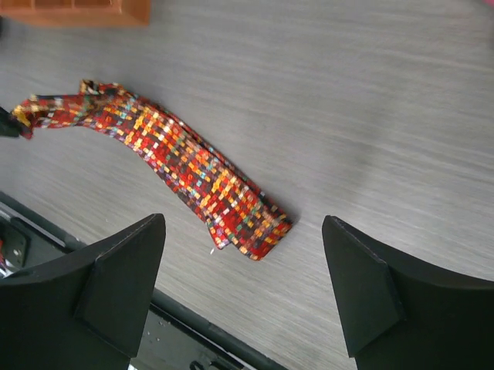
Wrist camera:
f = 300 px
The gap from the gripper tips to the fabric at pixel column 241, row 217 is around 211 mm.
